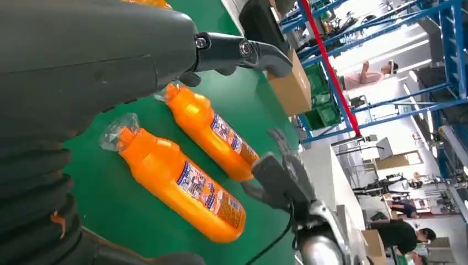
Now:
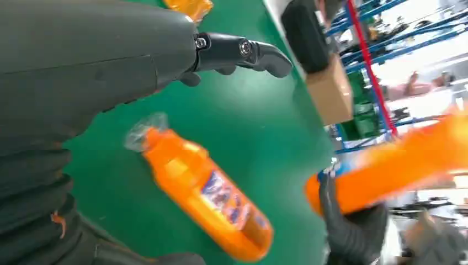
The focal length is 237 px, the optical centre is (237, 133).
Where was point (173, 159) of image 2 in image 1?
[148, 155]
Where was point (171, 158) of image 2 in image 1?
[146, 154]
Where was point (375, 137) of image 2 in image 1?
[336, 125]
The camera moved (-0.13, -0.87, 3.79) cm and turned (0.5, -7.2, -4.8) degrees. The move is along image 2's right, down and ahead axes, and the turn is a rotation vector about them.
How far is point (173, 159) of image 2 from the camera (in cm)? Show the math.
In image 1: (148, 155)
Lens distortion: small
Without the rotation = (148, 155) rotated by (-0.5, 7.2, 4.8) degrees = (179, 150)
Shift in y = 150 - 159 = -9 px, too small to triangulate
Depth by eye ≈ 29.5 cm
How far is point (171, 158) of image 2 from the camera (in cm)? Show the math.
In image 1: (146, 154)
Lens distortion: small
Without the rotation = (146, 154) rotated by (-0.5, 7.2, 4.8) degrees = (177, 149)
Shift in y = 149 - 158 = -9 px, too small to triangulate
Depth by eye ≈ 29.5 cm
